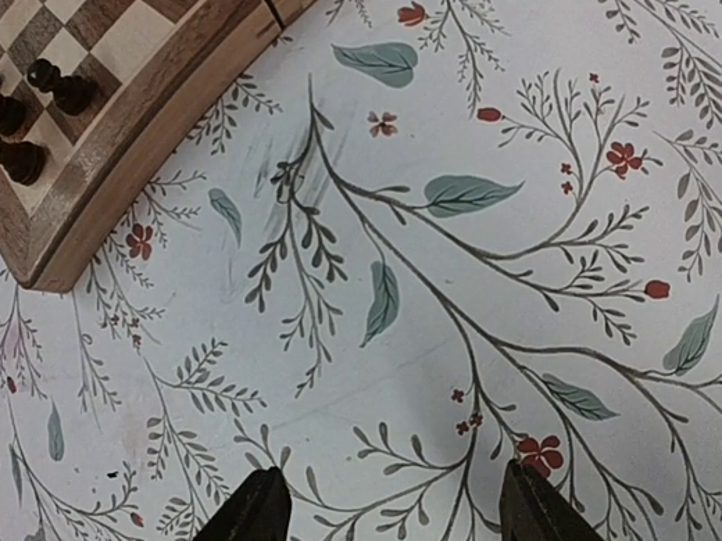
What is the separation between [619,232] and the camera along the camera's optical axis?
0.14 meters

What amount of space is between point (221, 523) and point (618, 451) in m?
0.13

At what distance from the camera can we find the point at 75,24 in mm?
163

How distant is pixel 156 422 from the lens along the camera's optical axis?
16.1 centimetres

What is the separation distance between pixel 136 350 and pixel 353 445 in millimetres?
88

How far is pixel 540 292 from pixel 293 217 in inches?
3.41

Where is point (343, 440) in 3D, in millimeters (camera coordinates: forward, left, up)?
(150, 6, -56)

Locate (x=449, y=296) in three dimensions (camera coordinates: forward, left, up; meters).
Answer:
(0.150, -0.028, -0.008)

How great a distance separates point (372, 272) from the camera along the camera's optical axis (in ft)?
0.51

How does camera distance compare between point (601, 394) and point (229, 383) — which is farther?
point (229, 383)

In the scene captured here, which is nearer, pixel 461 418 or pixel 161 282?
pixel 461 418

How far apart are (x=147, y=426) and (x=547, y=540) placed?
0.15 m

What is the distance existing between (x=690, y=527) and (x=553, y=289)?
107 millimetres

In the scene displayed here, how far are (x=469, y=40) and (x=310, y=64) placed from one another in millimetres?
61

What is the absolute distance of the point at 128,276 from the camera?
0.557ft

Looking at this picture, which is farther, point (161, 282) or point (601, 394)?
point (161, 282)

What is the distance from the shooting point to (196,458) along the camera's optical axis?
0.16 metres

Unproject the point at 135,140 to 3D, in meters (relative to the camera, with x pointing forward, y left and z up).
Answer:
(0.151, 0.081, 0.045)

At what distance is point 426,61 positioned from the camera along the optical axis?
0.16 meters

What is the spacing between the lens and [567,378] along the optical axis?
0.462 feet

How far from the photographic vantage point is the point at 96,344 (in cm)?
16.9
